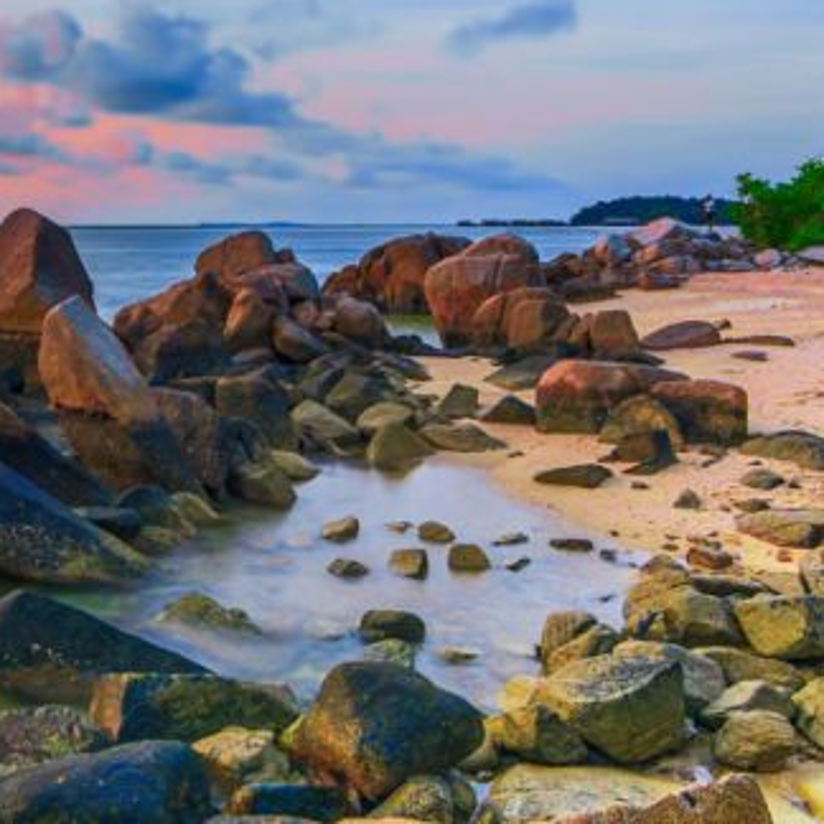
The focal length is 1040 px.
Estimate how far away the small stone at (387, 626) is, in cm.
533.2
